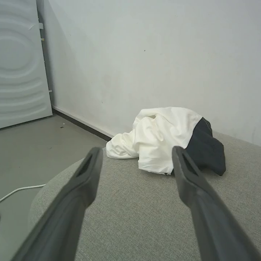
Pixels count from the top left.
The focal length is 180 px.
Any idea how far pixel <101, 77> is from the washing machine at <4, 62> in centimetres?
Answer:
65.0 cm.
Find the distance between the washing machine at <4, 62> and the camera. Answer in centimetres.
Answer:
115.0 cm.
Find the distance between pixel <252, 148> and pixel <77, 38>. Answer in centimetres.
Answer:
107.8 cm.
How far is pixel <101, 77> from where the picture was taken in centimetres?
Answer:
104.6 cm.
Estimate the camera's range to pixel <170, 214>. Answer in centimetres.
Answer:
26.5 cm.
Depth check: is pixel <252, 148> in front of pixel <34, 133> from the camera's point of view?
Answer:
Yes.
